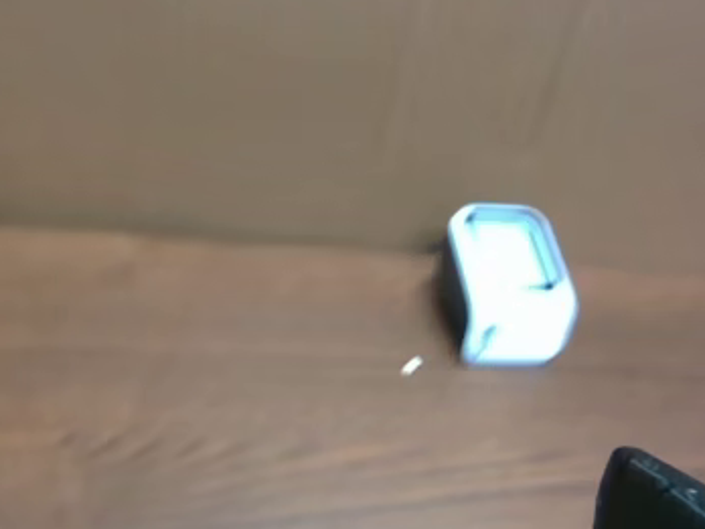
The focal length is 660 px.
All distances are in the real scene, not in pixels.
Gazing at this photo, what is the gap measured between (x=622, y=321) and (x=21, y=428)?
1.843 ft

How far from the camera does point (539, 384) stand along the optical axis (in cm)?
59.8

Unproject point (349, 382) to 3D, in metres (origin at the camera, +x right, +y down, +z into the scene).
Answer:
(-0.005, 0.096, 0.551)

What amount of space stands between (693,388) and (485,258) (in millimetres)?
219

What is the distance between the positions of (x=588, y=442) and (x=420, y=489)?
0.155 meters

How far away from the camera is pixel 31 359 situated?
493mm

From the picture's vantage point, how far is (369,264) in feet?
2.259

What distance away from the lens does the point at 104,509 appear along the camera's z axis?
41.1 centimetres

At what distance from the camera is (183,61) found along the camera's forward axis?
57.2cm

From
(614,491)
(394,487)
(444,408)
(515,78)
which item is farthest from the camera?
(515,78)

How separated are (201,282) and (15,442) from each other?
229mm

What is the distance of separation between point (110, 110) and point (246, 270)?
20.0 centimetres

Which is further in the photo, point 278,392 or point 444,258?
point 444,258

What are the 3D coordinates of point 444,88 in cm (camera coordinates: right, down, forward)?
(8.2, -16.2, 62.4)

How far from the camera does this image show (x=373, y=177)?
67.1 centimetres

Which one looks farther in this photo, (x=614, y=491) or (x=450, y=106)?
(x=450, y=106)

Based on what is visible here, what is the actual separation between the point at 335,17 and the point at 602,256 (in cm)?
40.3

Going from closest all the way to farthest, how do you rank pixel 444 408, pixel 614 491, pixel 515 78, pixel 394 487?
pixel 614 491, pixel 394 487, pixel 444 408, pixel 515 78

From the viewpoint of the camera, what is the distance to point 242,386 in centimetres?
52.1

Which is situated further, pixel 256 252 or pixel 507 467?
pixel 256 252

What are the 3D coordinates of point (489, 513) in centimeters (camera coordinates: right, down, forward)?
(9.2, 17.2, 47.9)

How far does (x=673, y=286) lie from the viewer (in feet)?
2.502

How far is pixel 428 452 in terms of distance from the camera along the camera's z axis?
511 millimetres
